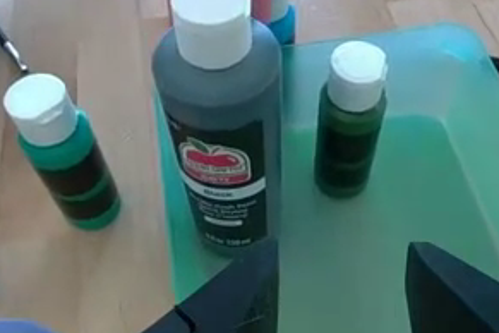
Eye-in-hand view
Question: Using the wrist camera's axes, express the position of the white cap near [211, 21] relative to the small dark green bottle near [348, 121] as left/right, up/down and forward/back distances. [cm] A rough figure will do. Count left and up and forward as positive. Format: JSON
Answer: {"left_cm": 5, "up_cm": 2, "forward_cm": -9}

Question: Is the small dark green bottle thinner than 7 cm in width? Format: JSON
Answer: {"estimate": true}

